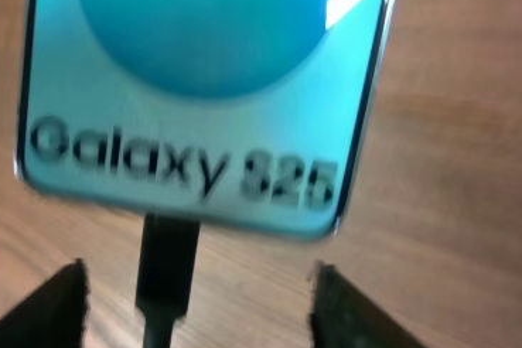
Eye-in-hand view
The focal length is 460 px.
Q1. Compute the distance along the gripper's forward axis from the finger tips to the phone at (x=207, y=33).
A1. 1.6 centimeters

